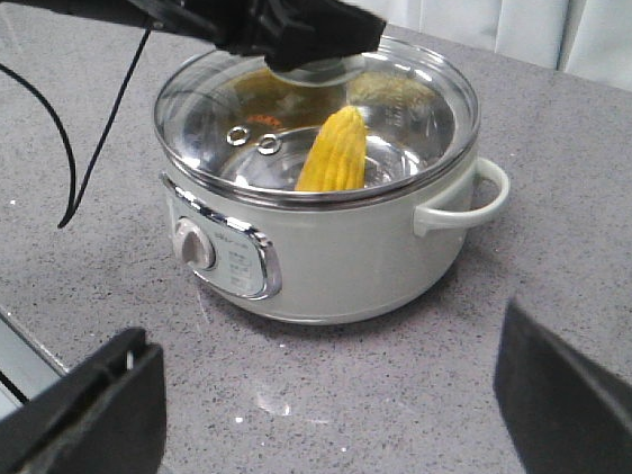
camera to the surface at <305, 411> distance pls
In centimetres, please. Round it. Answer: About 39 centimetres.
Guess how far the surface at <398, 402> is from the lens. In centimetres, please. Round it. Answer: About 39 centimetres.
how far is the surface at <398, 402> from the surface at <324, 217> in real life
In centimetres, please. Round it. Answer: About 15 centimetres.
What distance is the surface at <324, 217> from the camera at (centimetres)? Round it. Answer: About 33 centimetres.
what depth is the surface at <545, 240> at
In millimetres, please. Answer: About 493 millimetres.
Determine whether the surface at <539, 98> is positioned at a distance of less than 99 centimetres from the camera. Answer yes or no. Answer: Yes.
